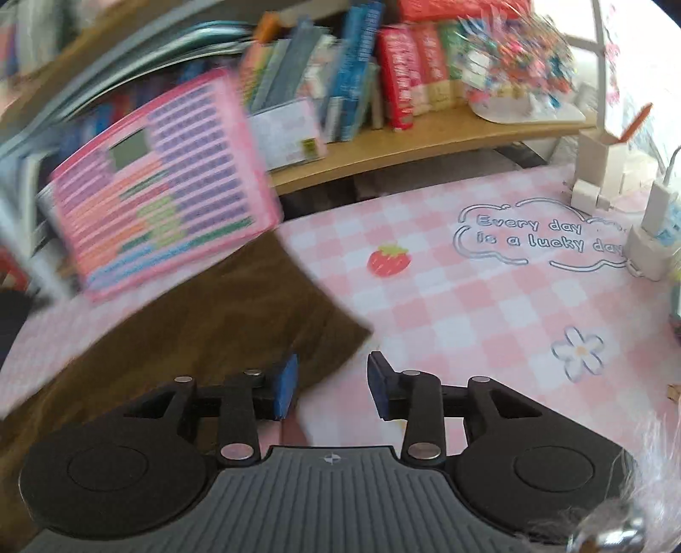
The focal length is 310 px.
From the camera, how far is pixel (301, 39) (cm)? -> 31.1 cm.
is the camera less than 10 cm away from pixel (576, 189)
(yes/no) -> No.
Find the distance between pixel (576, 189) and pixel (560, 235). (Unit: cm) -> 6.9 cm.
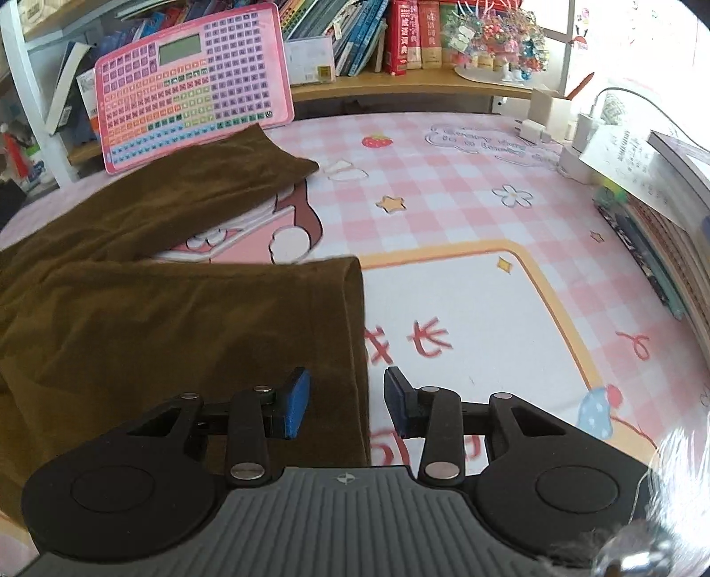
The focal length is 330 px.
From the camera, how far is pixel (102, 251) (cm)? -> 26.1 cm.
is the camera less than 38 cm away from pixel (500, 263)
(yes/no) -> Yes.
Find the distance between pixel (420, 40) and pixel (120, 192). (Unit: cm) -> 54.9 cm.
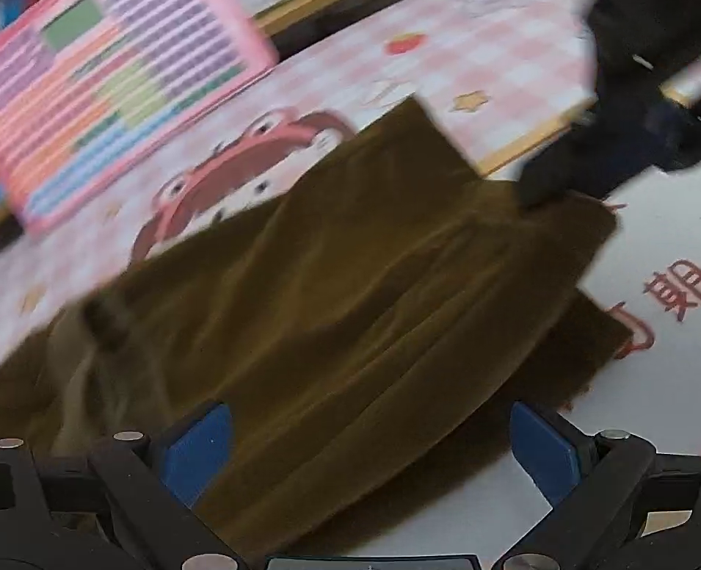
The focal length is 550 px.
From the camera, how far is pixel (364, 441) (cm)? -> 18.3 cm.
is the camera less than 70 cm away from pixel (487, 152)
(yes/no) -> Yes.
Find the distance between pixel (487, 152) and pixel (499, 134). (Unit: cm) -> 1.8 cm.
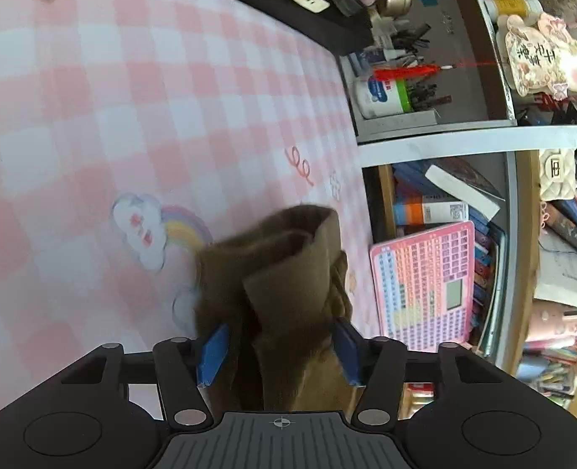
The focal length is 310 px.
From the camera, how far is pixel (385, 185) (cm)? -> 55.1 cm.
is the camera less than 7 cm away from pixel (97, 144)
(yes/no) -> No.
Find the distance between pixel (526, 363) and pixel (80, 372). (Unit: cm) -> 79.0 cm.
